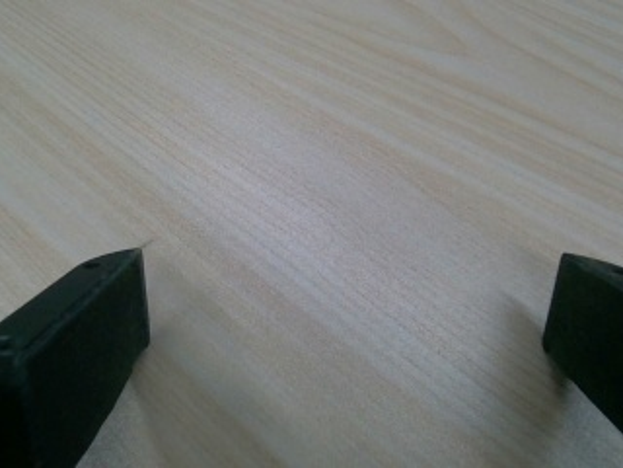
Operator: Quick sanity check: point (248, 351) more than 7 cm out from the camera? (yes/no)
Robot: Yes.
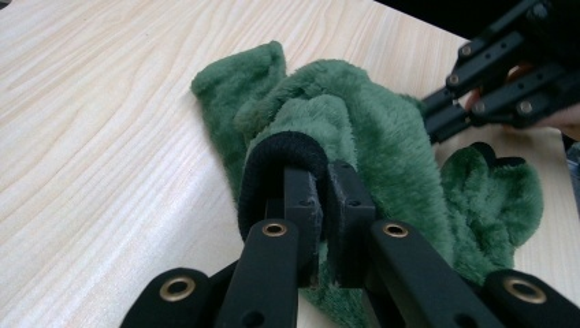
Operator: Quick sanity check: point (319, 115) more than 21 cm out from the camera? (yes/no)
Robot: No.
